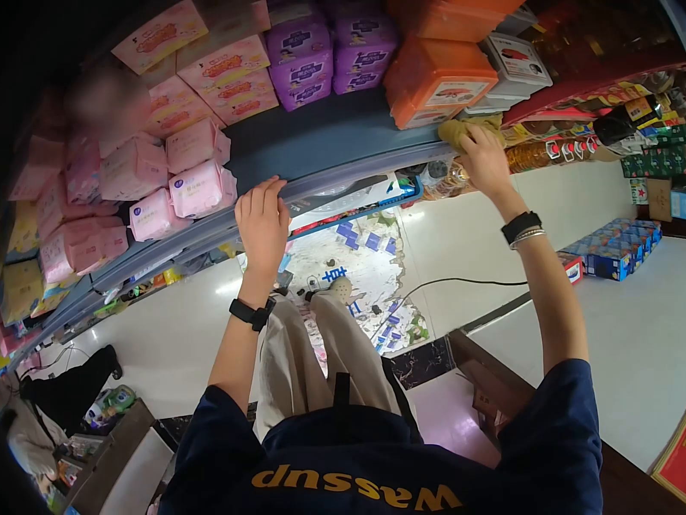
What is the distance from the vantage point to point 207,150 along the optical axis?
0.305 m

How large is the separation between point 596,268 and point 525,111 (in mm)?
1463

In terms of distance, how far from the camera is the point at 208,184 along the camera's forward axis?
30.4 centimetres

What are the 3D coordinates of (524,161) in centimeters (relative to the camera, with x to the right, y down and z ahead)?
(85.4, -47.5, 98.4)

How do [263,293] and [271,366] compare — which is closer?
[263,293]

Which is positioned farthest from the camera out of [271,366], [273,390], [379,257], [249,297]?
[379,257]

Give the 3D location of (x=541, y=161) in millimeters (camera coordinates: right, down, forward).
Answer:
(945, -482, 952)

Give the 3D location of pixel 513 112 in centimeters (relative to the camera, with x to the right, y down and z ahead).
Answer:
(30.2, -27.2, 35.5)

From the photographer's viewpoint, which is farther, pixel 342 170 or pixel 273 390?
pixel 273 390

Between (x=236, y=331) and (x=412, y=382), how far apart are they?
4.369 feet

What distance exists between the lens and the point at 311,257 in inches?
49.02

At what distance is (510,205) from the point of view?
32.2cm

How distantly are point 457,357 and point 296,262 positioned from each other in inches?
40.13

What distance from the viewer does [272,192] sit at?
35.1 centimetres

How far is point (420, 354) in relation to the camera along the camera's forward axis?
134.3 cm

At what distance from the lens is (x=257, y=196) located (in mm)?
348

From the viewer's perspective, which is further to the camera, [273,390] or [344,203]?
[344,203]

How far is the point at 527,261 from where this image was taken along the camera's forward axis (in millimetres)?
298

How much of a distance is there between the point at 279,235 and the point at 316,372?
0.430m

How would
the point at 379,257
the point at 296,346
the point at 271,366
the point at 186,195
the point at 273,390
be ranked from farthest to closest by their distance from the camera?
the point at 379,257
the point at 296,346
the point at 271,366
the point at 273,390
the point at 186,195

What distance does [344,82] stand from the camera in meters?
0.356

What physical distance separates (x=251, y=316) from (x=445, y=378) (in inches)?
55.43

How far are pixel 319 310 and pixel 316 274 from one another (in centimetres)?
23.2
